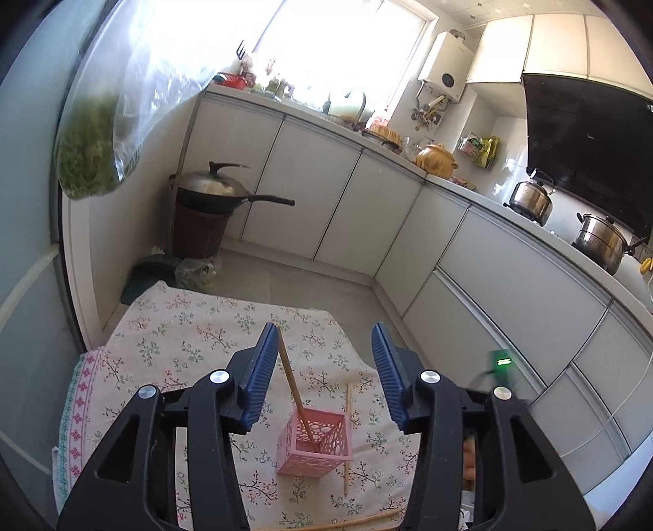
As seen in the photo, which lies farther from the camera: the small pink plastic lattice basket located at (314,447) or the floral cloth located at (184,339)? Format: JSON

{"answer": "floral cloth"}

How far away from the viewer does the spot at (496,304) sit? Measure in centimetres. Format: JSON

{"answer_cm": 74}

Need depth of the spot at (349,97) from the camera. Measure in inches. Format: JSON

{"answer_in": 48}

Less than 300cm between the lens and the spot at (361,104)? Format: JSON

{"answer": true}

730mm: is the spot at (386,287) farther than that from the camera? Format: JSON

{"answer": true}

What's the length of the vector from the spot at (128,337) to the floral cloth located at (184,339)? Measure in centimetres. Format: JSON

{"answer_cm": 11}

